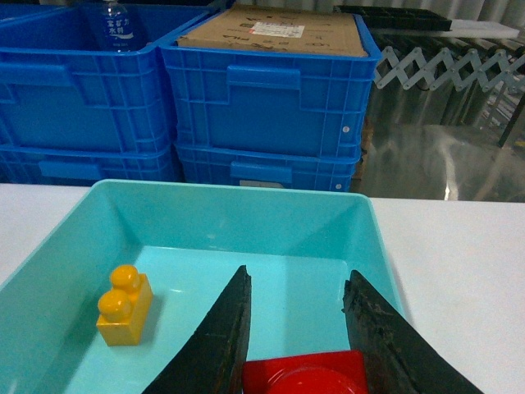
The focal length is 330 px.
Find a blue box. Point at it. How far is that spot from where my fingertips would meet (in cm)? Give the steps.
Where the fingertips would meet: pixel (296, 279), depth ≈ 10.1 cm
Blue box: pixel (243, 100), depth ≈ 50.0 cm
Ahead = object depth − fingertip depth = 50.0 − 10.1 = 39.9 cm
Right of the fingertips ≈ -4.6 cm
Down from the fingertips ≈ -18.2 cm
Straight-line distance = √(ahead² + right² + down²) = √(39.9² + (-4.6)² + (-18.2)²) = 44.1 cm
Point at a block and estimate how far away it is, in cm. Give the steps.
Location: (125, 305)
Opposite edges: (112, 345), (135, 267)
Span in pixels = √((135 − 112)² + (345 − 267)²) = 81 px
Real span ≈ 7.7 cm
Distance from the camera = focal length × real span / span in pixels = 330 × 7.7 / 81 = 31.4 cm
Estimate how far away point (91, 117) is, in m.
0.504
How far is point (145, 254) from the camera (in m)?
0.424
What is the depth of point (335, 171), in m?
0.551
